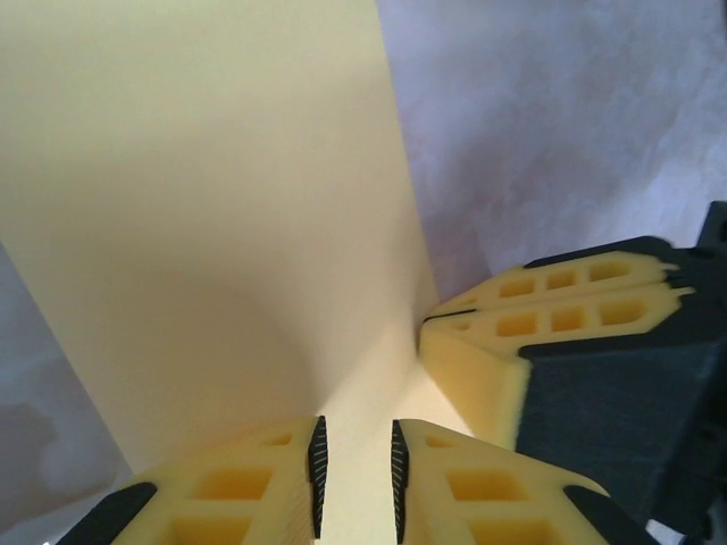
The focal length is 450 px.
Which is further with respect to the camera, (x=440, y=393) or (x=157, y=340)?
(x=440, y=393)

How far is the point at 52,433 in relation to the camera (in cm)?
8.3

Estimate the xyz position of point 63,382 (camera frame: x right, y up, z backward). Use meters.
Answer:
(-0.055, -0.020, -0.083)

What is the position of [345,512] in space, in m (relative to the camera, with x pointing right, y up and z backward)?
(-0.003, -0.068, -0.128)

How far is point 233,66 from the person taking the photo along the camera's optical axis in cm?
9.4

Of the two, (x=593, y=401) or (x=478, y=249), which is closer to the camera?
(x=593, y=401)

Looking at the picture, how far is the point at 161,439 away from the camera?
95mm

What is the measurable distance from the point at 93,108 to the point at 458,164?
98 mm

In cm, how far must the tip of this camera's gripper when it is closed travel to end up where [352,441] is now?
3.4

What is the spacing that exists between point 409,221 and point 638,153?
0.480ft

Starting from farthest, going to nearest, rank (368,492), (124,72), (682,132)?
(682,132), (368,492), (124,72)

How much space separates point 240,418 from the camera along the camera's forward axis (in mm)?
105

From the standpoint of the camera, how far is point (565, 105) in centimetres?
16.7

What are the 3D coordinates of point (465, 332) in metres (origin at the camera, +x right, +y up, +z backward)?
(0.029, -0.015, -0.118)

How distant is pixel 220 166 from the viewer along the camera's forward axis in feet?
0.313

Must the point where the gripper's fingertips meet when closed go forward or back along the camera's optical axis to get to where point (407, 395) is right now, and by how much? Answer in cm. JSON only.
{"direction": "forward", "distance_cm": 4.3}

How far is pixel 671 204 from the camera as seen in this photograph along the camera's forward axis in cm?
23.5

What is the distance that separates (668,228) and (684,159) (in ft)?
0.127

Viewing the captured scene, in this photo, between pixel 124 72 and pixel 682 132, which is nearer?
pixel 124 72

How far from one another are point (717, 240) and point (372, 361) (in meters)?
0.102

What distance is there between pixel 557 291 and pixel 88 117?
0.380 ft

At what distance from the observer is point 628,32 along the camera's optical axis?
0.619 feet

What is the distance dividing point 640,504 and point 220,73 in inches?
5.25

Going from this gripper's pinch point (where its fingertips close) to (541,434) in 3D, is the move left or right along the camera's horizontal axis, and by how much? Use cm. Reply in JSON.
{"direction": "right", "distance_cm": 4.2}

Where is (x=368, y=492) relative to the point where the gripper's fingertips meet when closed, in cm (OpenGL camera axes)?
(0.3, -3.0, -3.8)

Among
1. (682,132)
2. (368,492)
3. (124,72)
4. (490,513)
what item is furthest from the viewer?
(682,132)

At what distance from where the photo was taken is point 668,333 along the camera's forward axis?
3.50 inches
